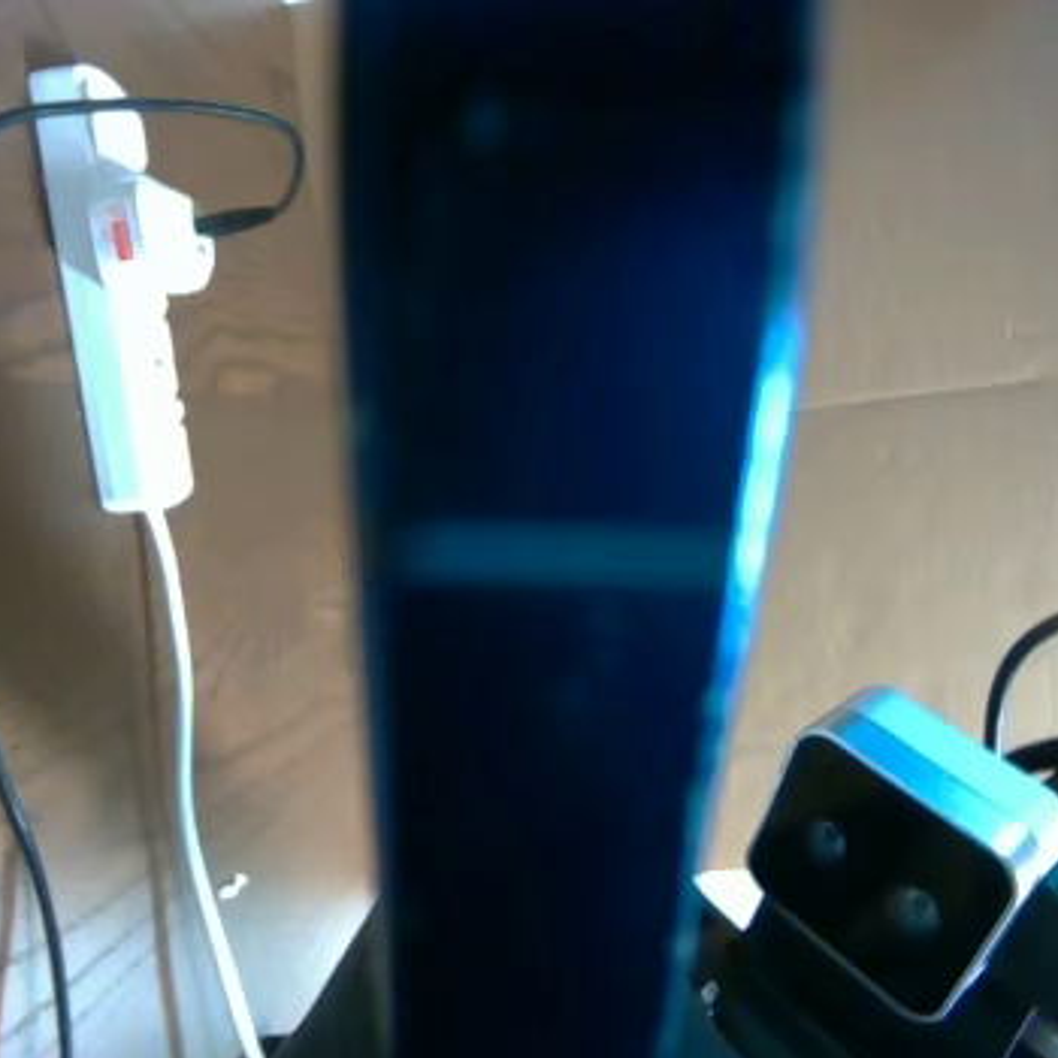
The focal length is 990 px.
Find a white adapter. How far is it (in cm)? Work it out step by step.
Pixel: (134, 252)
Endpoints: (110, 113), (178, 500)
Size in the image = sqrt((178 - 110)^2 + (500 - 113)^2) = 393 px
Real size ≈ 18.8 cm
Depth = focal length * real size / size in the image = 990 * 18.8 / 393 = 47.4 cm
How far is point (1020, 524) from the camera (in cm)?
82.6
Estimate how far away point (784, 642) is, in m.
0.870
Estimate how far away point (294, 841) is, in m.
0.686
